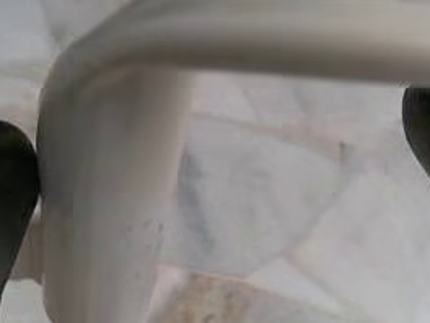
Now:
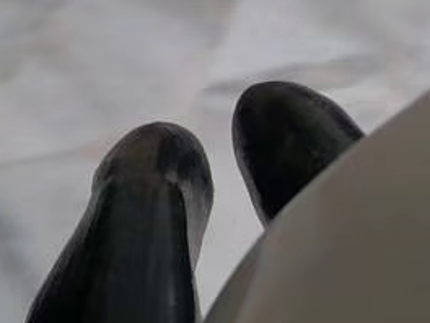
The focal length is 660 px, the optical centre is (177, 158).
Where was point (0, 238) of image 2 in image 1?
[180, 173]
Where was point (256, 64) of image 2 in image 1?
out of view
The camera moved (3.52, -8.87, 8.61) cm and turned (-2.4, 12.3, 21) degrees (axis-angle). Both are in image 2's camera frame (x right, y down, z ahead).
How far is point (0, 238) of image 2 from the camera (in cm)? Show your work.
Match in image 1: (180, 173)
Lens distortion: small
Corrected for the turn = (180, 173) rotated by (2.4, -12.3, -21) degrees = (40, 170)
Shift in y = 170 - 238 = -68 px
Pixels from centre = 170 - 158 = 12 px
Depth = (focal length * move down - pixels from centre * move ahead) / shift = (660 * (-8.87) - 12 * 8.61) / (-68) = (-5854.2 - 103.32) / (-68) = -5957.52 / (-68) = 87.6 cm
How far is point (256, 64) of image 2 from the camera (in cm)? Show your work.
Match in image 1: out of view, so can't triangulate
Depth ~ 117.7 cm
